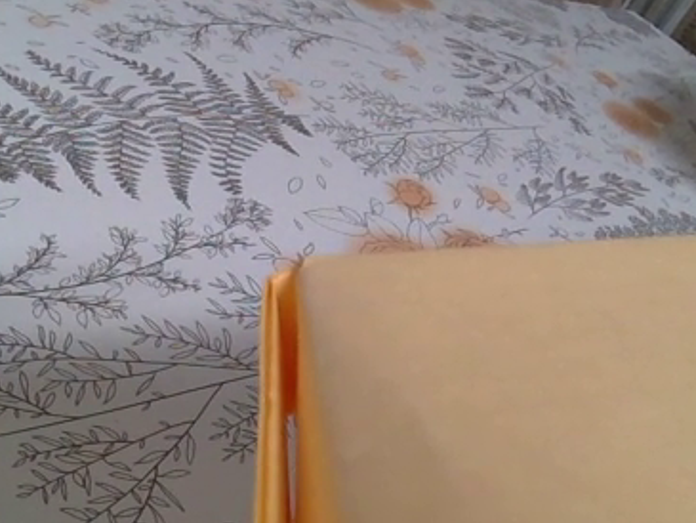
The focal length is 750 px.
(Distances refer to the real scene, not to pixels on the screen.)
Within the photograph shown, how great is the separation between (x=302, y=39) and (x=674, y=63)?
1.222 feet

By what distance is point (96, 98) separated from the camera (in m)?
0.28

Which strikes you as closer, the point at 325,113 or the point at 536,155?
the point at 325,113

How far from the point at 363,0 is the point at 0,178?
0.30 metres

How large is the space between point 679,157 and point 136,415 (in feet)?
1.31

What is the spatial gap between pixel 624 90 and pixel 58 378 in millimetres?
461

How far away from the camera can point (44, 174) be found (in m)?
0.24

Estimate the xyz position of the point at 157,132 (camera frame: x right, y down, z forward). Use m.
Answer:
(-0.073, -0.049, 0.283)

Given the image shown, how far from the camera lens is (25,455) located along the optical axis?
16.5cm

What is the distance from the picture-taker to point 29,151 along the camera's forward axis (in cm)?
24.6

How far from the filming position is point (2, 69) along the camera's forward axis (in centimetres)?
27.5

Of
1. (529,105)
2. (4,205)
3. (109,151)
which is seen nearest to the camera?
(4,205)

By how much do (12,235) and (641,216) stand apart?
306 millimetres

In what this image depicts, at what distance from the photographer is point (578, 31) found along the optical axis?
1.958 ft

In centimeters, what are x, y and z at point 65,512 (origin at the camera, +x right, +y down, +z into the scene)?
(-6.4, 5.6, 15.9)

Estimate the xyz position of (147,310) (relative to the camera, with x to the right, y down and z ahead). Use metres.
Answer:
(-0.059, 0.014, 0.214)

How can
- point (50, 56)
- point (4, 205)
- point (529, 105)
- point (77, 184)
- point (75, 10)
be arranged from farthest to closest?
point (529, 105) → point (75, 10) → point (50, 56) → point (77, 184) → point (4, 205)

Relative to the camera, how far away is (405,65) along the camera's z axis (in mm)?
420

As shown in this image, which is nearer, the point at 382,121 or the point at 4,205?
the point at 4,205

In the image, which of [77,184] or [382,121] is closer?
[77,184]

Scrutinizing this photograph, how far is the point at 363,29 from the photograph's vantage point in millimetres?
438

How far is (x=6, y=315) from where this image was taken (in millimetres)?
193

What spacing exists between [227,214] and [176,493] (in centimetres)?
11.4
